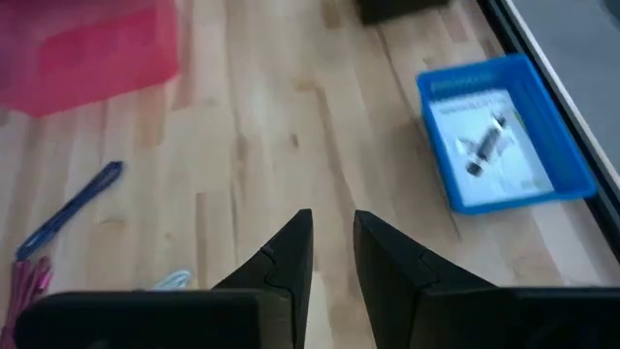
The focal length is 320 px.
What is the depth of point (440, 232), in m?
0.320
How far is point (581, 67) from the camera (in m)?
1.235
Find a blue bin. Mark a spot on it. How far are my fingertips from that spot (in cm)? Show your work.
Where the fingertips would meet: at (338, 226), depth ≈ 10.9 cm
Blue bin: at (507, 73), depth ≈ 32.7 cm
Ahead = object depth - fingertip depth = 32.7 - 10.9 = 21.8 cm
Right of the fingertips ≈ 19.8 cm
Down from the fingertips ≈ -12.3 cm
Distance = √(ahead² + right² + down²) = √(21.8² + 19.8² + (-12.3)²) = 31.9 cm
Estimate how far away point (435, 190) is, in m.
0.337
